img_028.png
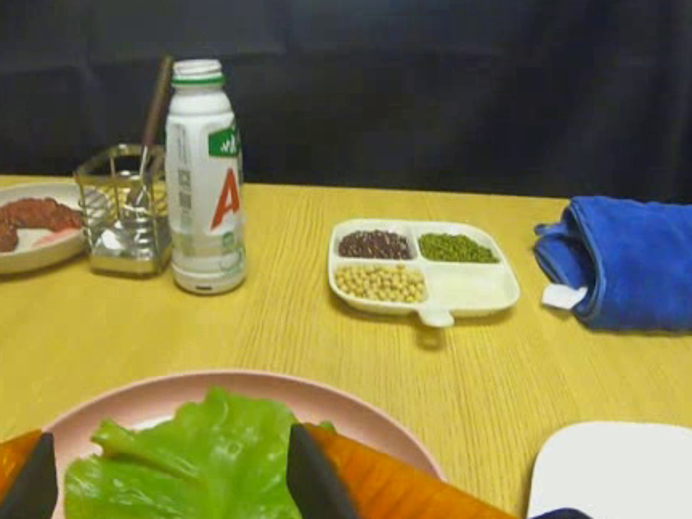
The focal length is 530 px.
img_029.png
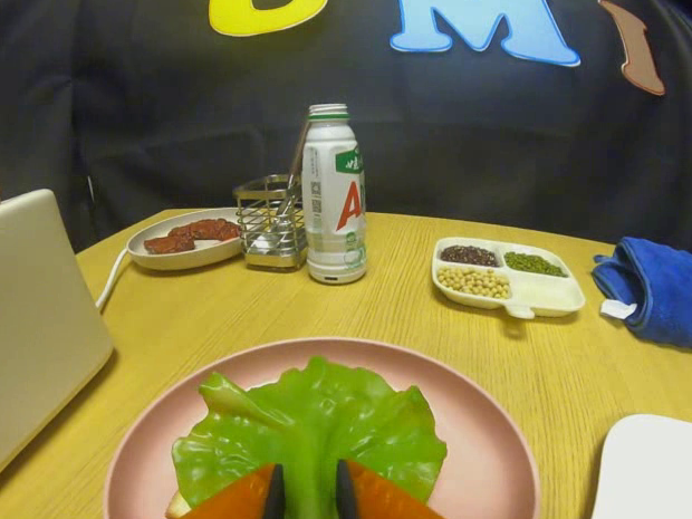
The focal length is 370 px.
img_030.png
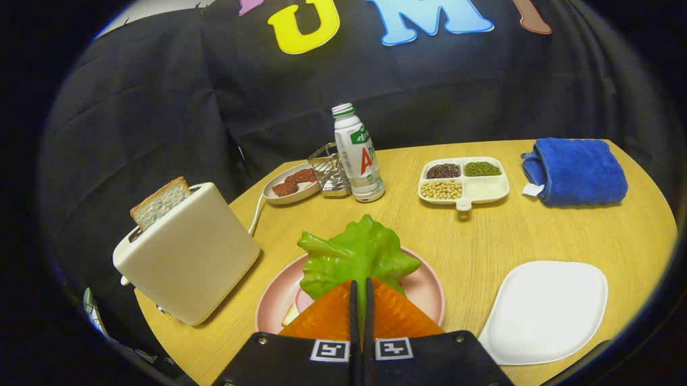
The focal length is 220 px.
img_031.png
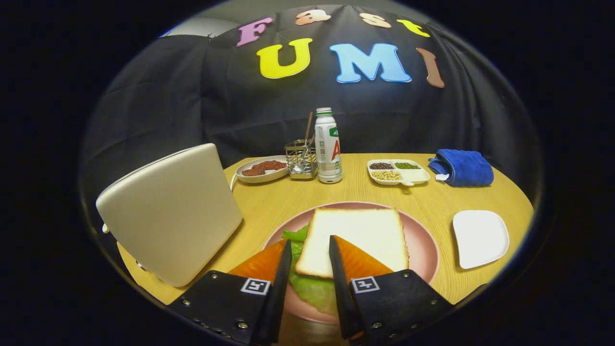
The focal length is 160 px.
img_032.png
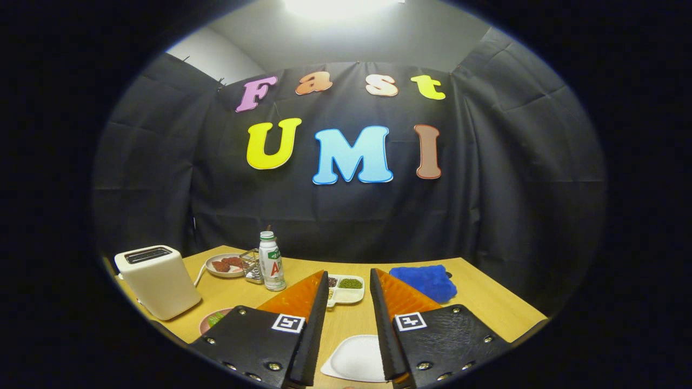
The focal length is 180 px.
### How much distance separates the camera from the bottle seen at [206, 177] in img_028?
The bottle seen at [206, 177] in img_028 sits about 362 millimeters away.

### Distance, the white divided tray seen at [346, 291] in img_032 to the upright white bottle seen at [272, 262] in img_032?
About 214 millimeters.

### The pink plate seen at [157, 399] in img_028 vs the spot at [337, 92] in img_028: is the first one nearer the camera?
yes

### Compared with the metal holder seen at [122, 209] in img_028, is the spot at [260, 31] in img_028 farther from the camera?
yes

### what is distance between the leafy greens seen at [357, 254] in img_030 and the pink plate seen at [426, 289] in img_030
Somewhere around 96 millimeters.

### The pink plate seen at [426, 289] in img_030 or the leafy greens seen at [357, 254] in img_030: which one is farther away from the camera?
The pink plate is the more distant one.

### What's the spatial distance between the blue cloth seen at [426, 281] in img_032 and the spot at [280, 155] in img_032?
Looks like 838 millimeters.

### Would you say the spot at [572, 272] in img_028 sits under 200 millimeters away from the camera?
no

